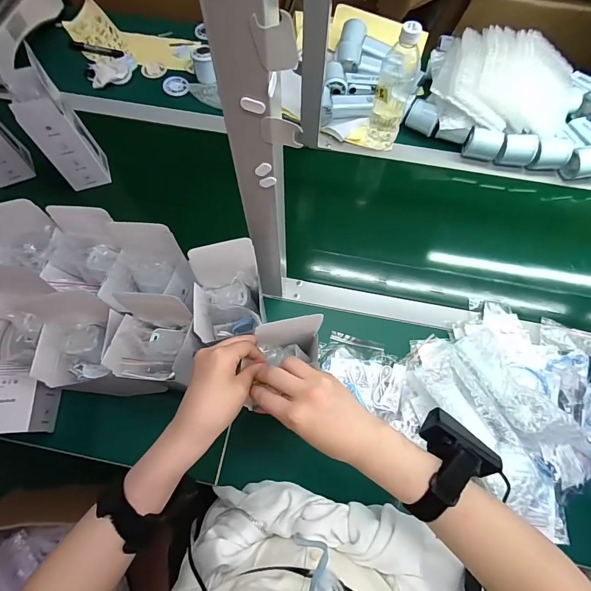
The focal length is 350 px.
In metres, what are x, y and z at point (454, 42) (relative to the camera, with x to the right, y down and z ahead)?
(0.328, -0.519, 0.713)

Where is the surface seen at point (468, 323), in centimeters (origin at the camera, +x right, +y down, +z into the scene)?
(28.4, 4.6, 57.0)

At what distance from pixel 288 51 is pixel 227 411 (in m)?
0.283

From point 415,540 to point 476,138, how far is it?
2.225 feet

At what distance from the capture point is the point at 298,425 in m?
0.296

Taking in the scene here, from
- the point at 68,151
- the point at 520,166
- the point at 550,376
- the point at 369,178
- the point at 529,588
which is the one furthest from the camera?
the point at 369,178

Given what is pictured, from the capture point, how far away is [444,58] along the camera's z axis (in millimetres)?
710

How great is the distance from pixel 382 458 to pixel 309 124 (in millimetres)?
595

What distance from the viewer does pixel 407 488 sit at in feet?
0.970

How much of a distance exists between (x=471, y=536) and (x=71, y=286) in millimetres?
497

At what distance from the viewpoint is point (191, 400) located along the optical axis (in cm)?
31.5

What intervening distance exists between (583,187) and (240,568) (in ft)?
2.863

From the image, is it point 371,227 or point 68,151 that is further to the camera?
point 371,227

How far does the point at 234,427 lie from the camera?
522 millimetres

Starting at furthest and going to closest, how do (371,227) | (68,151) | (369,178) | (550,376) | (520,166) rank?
(371,227) > (369,178) > (520,166) > (68,151) > (550,376)

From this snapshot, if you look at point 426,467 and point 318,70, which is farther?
point 318,70

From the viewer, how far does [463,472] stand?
29.7 cm

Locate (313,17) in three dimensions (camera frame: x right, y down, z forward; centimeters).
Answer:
(2.5, -39.4, 49.1)

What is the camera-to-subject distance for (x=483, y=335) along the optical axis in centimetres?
51.7

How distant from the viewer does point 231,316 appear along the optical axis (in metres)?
0.438

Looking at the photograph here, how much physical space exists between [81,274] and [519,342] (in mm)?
644

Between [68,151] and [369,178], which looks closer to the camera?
[68,151]

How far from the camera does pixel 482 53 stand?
664 mm
